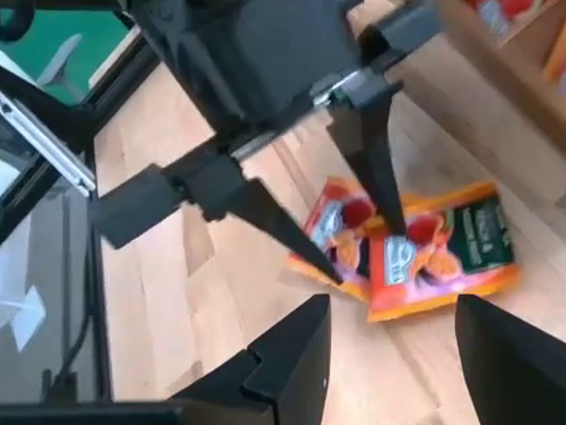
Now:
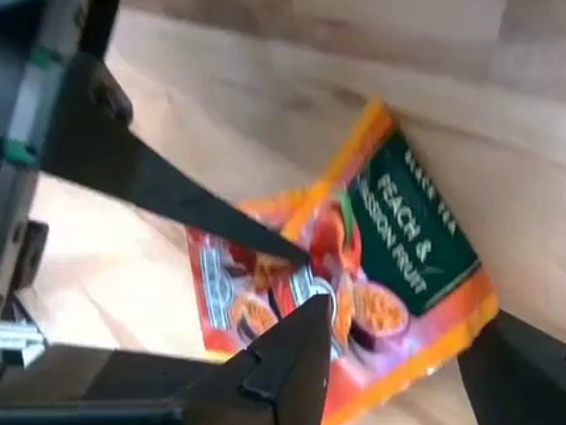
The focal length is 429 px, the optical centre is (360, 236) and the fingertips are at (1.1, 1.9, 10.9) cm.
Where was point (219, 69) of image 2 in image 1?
[413, 131]
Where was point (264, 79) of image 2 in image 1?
[433, 149]
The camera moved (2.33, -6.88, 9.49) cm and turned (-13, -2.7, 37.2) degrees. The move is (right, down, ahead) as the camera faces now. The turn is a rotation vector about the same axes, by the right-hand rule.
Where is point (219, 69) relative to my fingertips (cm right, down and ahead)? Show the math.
Same point in image 1: (413, 131)
Lens distortion: small
Corrected for the turn = (413, 131) rotated by (13, 2.7, -37.2) degrees = (324, 7)
Parallax in x = 324 - 219 = 105 px
Pixels from centre = 324 - 360 = -36 px
Depth = (focal length * move right - pixels from centre * move ahead) / parallax = (429 * 2.33 - (-36) * 9.49) / 105 = (999.57 - (-341.64)) / 105 = 1341.21 / 105 = 12.8 cm
Right of the camera = (x - centre x) * depth / focal length = (219 - 360) * 12.8 / 429 = -4.2 cm
Down from the camera = (y - centre y) * depth / focal length = (69 - 236) * 12.8 / 429 = -5.0 cm
From the fingertips = (right, down, depth) - fingertips = (-4.2, -5.0, 12.8) - (1.1, 1.9, 10.9) = (-5.3, -6.9, 1.9) cm
Would closing now pinch that exact spot? no
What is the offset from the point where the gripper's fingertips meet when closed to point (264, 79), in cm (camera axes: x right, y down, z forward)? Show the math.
Same point in image 1: (433, 149)
Lens distortion: small
Corrected for the turn = (433, 149) rotated by (13, 2.7, -37.2) degrees = (353, 10)
Parallax in x = 353 - 264 = 89 px
Pixels from centre = 353 - 360 = -7 px
Depth = (focal length * move right - pixels from centre * move ahead) / parallax = (429 * 2.33 - (-7) * 9.49) / 89 = (999.57 - (-66.43)) / 89 = 1066 / 89 = 12.0 cm
Right of the camera = (x - centre x) * depth / focal length = (264 - 360) * 12.0 / 429 = -2.7 cm
Down from the camera = (y - centre y) * depth / focal length = (79 - 236) * 12.0 / 429 = -4.4 cm
From the fingertips = (right, down, depth) - fingertips = (-2.7, -4.4, 12.0) - (1.1, 1.9, 10.9) = (-3.8, -6.3, 1.1) cm
Would closing now pinch that exact spot? no
